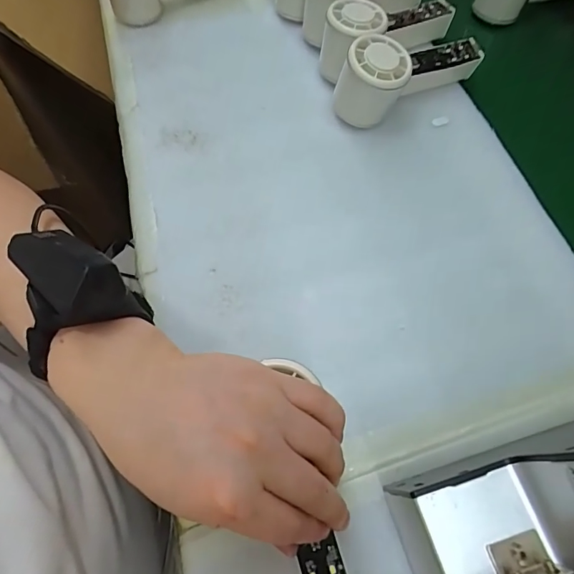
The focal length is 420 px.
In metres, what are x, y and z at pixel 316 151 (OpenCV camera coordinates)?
(0.029, -0.132, 0.413)

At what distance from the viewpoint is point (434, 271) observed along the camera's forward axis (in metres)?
0.345

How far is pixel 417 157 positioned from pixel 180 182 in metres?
0.226

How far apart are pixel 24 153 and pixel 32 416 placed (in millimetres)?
336

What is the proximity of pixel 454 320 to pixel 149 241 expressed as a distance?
25.9cm

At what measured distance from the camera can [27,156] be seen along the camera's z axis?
47.7 centimetres

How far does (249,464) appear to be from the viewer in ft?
0.616

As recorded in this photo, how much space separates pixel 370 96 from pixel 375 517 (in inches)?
13.33

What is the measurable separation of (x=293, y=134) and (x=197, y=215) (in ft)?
0.419

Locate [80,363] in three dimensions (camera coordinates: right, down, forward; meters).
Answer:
(-0.109, 0.041, 0.223)

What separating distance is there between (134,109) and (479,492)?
445 millimetres

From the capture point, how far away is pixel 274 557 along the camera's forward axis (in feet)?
0.850

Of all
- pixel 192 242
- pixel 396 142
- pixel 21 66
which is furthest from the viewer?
pixel 21 66

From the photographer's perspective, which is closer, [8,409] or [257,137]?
[8,409]

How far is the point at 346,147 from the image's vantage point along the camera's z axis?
412 millimetres

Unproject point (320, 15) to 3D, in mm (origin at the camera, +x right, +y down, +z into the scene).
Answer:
(35, -281, 438)

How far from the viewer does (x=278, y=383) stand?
0.220 m

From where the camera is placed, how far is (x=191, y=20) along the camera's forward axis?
1.689 feet

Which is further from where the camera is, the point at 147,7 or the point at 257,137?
the point at 147,7

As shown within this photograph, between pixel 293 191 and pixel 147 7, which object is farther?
pixel 147 7

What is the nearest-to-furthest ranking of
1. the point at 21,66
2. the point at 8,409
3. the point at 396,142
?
1. the point at 8,409
2. the point at 396,142
3. the point at 21,66

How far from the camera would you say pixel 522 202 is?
368 millimetres

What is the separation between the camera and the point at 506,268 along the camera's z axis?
0.340m
